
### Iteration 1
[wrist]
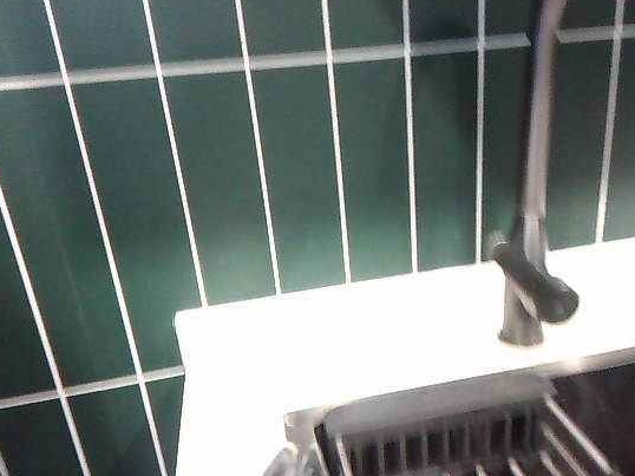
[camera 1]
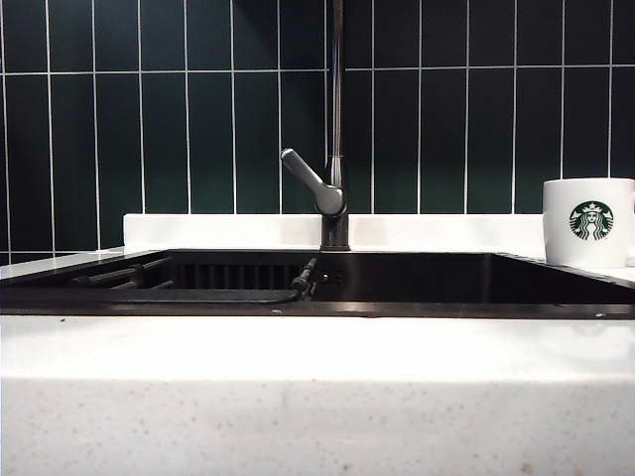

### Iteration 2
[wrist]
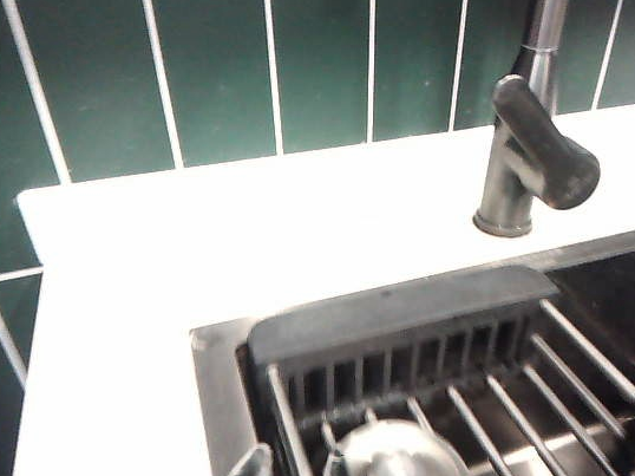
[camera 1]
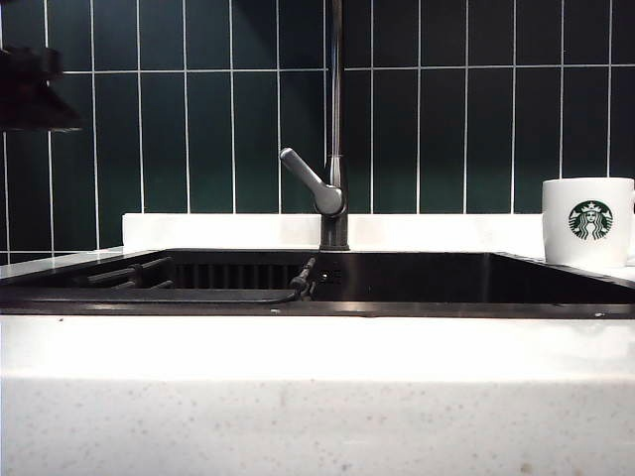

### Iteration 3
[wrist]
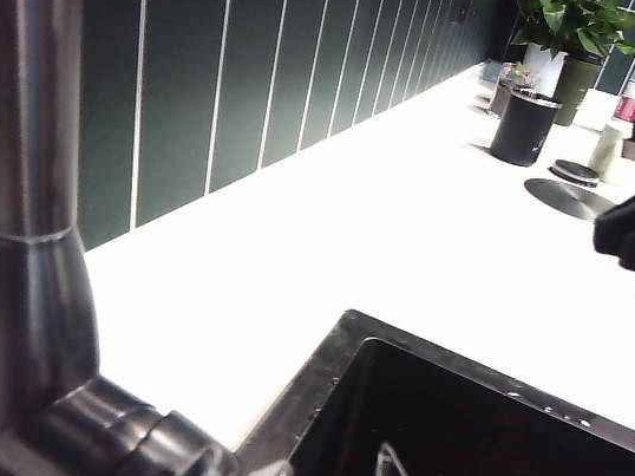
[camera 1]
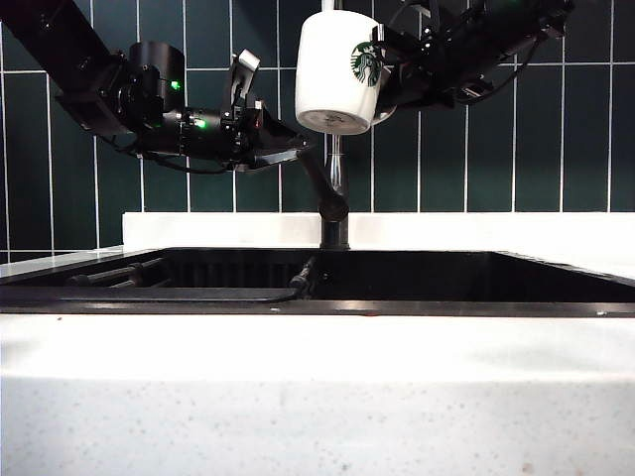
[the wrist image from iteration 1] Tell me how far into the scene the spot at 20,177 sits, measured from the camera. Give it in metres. Approximately 0.498 m.
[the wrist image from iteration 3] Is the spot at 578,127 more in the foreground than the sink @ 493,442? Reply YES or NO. NO.
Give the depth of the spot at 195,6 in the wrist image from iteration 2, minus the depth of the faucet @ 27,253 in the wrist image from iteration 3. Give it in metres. 0.212 m.
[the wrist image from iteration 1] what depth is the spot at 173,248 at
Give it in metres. Approximately 0.540 m.
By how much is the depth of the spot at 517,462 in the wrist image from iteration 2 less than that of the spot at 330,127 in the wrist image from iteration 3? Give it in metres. 0.239 m.
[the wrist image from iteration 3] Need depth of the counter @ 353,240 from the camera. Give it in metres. Approximately 0.511 m.
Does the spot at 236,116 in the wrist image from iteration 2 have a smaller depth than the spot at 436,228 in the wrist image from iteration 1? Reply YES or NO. YES.
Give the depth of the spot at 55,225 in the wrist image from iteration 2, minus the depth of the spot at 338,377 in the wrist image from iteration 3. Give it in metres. 0.066 m.
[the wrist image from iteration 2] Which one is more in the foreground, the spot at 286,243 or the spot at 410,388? The spot at 410,388.
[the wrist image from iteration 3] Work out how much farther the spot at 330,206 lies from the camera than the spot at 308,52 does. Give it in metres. Approximately 0.094 m.
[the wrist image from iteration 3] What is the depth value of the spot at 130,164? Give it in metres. Approximately 0.310 m.
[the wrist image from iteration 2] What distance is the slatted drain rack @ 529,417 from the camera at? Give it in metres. Approximately 0.367 m.
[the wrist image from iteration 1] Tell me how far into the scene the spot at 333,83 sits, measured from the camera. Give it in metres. Approximately 0.516 m.
